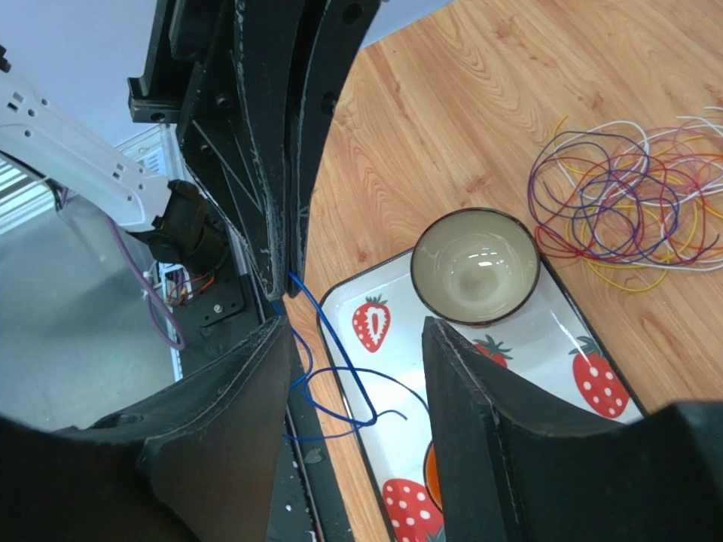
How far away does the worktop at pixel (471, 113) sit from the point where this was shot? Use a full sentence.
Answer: The worktop at pixel (471, 113) appears at a camera distance of 66 centimeters.
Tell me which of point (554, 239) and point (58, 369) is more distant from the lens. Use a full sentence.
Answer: Checking point (554, 239) against point (58, 369), the farther from the camera turns out to be point (58, 369).
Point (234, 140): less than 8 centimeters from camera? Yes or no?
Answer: No.
